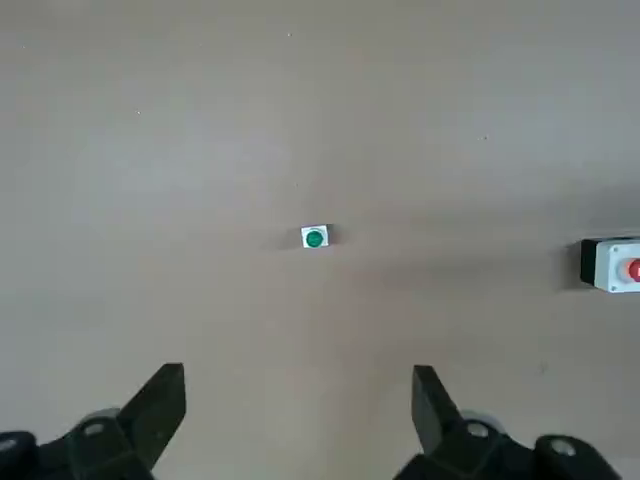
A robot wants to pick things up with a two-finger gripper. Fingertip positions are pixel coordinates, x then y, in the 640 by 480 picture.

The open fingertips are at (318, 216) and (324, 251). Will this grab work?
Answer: Yes

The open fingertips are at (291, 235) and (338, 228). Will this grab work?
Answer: Yes

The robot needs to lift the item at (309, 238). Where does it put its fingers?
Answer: [[313, 219], [316, 250]]

